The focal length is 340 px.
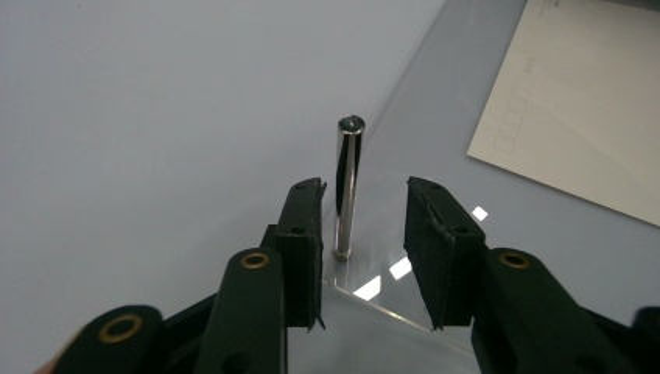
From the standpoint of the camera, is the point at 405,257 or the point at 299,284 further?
the point at 405,257

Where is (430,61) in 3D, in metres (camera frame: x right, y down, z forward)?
(0.061, -0.076, 0.204)

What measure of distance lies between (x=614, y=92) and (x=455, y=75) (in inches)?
3.36

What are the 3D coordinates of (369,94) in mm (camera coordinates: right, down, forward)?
(22, -52, 188)

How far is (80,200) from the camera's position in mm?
150

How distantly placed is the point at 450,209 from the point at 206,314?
6.1 cm

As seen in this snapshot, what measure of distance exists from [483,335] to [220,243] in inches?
4.02

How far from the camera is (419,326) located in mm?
118

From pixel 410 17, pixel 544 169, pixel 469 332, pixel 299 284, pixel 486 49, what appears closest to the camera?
pixel 299 284

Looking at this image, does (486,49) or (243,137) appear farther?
(486,49)

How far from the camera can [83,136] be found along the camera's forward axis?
173mm

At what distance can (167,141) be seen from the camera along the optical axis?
0.171 m

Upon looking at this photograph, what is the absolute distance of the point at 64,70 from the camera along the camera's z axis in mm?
206

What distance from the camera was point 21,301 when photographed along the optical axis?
12.5 centimetres

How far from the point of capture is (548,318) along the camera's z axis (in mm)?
55

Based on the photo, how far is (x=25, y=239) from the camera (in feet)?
0.458

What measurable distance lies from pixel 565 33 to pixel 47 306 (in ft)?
1.018

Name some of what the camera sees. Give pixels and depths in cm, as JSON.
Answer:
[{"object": "shiny metal post", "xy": [347, 156], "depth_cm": 8.1}]
